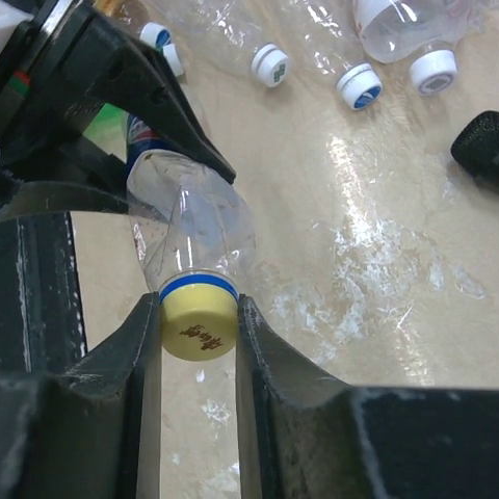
When the black microphone at <491, 148> and the bottle at <423, 30> are compared, the object closer to the robot's fingertips is the black microphone.
For the blue label at <368, 98> and the yellow cap at <200, 311>, the object closer to the fingertips of the gripper is the yellow cap.
